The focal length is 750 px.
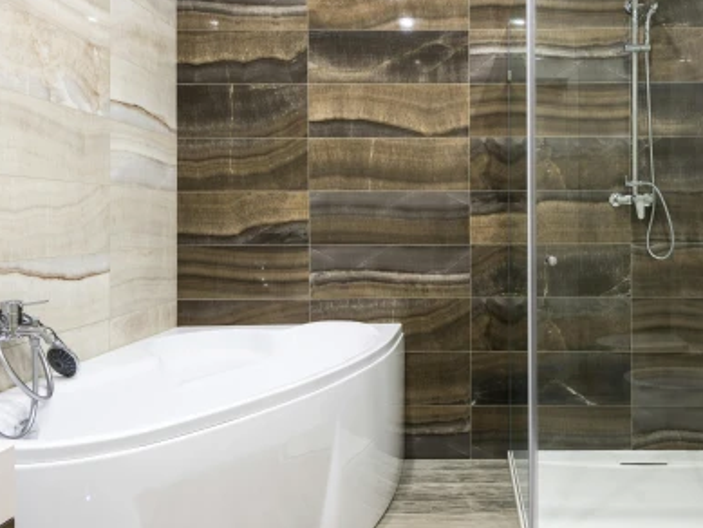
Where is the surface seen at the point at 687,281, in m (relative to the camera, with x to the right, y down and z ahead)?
(1.09, 0.06, 2.31)

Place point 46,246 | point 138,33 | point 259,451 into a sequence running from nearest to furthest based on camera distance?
point 259,451 < point 46,246 < point 138,33

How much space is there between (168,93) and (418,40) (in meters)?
1.11

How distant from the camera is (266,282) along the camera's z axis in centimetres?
349

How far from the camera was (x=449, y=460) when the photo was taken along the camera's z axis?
3431mm

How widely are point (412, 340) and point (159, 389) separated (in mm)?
1128

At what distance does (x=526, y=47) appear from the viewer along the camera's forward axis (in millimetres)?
2405

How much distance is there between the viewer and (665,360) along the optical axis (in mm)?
2360

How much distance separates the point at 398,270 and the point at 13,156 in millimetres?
1611

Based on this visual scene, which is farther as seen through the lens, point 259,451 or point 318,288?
point 318,288

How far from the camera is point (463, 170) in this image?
330 cm

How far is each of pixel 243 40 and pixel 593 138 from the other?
1.77 metres

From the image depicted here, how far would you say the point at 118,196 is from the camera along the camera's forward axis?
9.72 feet

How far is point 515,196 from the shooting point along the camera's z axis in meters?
2.74

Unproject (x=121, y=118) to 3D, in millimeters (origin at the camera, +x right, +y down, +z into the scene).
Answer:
(-846, -553, 2977)

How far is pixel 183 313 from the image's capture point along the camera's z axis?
3.55 m

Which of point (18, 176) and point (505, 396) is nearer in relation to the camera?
point (18, 176)

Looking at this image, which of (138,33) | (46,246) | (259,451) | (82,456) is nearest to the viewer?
(82,456)

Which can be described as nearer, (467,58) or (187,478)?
(187,478)

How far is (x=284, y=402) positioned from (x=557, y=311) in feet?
3.01

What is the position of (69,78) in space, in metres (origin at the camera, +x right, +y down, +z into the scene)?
(-0.91, -0.61, 2.62)

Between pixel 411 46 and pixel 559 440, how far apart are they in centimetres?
181

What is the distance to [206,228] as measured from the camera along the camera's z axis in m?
3.51
